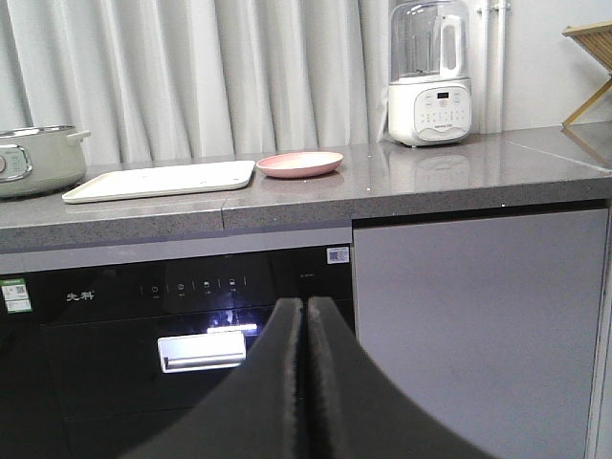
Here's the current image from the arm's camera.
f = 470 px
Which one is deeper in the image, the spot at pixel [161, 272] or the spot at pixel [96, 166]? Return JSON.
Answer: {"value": "spot at pixel [96, 166]"}
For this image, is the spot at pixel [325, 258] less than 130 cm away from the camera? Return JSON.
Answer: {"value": true}
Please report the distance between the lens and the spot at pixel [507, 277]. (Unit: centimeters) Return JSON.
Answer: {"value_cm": 89.3}
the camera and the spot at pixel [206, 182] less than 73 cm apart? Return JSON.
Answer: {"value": false}
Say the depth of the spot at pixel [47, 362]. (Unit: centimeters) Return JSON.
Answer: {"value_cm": 92.6}
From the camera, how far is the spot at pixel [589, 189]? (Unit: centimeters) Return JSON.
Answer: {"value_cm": 83.2}
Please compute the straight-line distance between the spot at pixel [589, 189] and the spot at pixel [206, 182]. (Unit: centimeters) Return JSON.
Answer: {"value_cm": 74.3}
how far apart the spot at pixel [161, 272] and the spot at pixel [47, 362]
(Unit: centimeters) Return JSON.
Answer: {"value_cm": 29.8}
